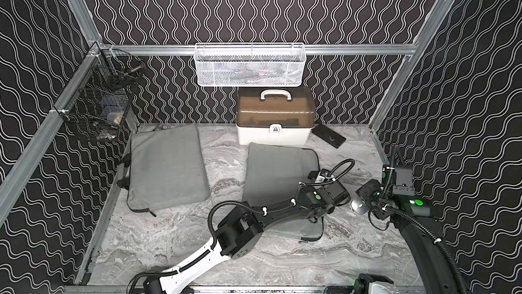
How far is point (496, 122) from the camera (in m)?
1.087
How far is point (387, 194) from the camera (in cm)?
63.7
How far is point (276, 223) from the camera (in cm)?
63.6
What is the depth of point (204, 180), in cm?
100.6
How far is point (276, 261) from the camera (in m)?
0.837
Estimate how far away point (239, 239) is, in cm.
62.1
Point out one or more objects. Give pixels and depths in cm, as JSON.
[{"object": "black flat pouch", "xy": [330, 137], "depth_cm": 115.5}, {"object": "brown lid storage box", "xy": [274, 116], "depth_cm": 112.9}]
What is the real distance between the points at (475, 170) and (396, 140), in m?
0.400
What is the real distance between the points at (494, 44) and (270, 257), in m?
0.875
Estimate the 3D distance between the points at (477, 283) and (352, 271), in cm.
31.7
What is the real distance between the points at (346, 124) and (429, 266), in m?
0.903
